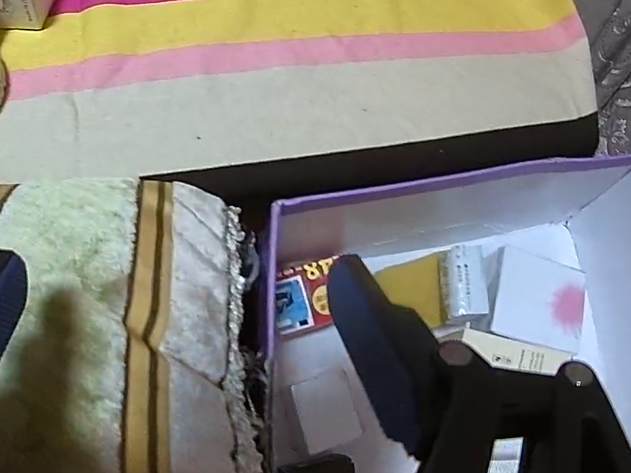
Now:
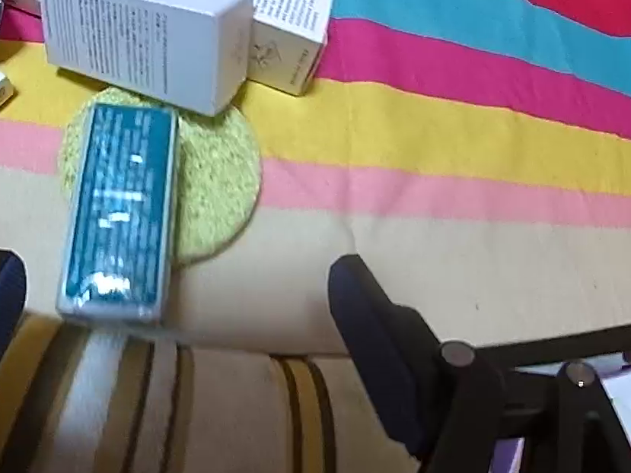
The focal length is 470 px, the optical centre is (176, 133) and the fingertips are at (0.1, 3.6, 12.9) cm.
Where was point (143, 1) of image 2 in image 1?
out of view
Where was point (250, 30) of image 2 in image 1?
out of view
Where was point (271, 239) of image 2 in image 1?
[14, 118]
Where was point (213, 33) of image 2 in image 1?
out of view
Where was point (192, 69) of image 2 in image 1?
out of view
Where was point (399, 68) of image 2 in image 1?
out of view
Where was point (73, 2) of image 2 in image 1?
out of view
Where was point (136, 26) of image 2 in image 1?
out of view
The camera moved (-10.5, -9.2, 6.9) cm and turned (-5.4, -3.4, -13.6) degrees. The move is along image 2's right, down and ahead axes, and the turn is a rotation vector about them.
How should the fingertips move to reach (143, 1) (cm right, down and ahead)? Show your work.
Match in image 1: out of view, so can't triangulate
Depth ≈ 15.9 cm
Right of the camera ≈ -1.2 cm
Down from the camera ≈ -4.6 cm
From the fingertips = (right, down, depth) - fingertips = (-1.2, -4.6, 15.9) - (0.1, 3.6, 12.9) = (-1.3, -8.2, 3.0) cm
Would closing now pinch that exact spot? no
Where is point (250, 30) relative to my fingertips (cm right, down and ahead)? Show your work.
Match in image 1: out of view, so can't triangulate
Depth ≈ 17.8 cm
Right of the camera = (x - centre x) · depth / focal length = (250 - 176) · 17.8 / 470 = 2.8 cm
Down from the camera = (y - centre y) · depth / focal length = (30 - 133) · 17.8 / 470 = -3.9 cm
From the fingertips = (right, down, depth) - fingertips = (2.8, -3.9, 17.8) - (0.1, 3.6, 12.9) = (2.7, -7.5, 4.9) cm
Would closing now pinch that exact spot? no
